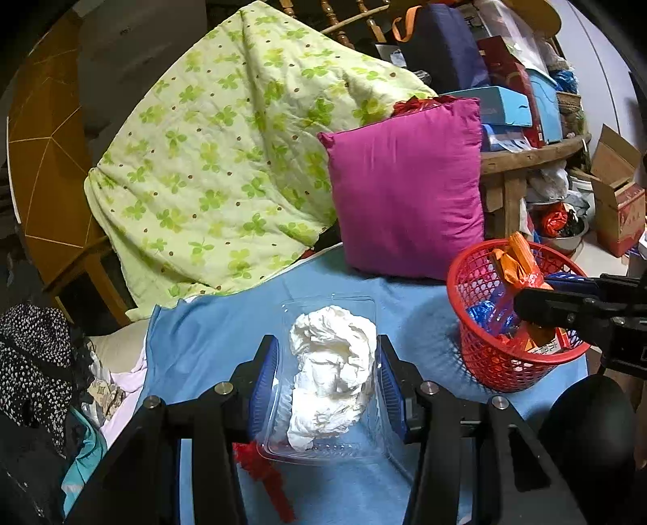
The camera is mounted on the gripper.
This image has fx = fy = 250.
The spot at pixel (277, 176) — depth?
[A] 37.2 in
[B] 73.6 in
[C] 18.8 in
[A]
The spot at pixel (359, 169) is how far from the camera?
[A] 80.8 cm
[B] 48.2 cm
[B]
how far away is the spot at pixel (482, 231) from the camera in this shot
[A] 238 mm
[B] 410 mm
[B]
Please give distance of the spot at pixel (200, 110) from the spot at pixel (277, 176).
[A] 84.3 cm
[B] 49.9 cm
[B]
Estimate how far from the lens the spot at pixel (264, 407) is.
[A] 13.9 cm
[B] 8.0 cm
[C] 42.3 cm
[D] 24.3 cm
[B]
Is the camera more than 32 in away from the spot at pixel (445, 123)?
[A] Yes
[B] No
[B]
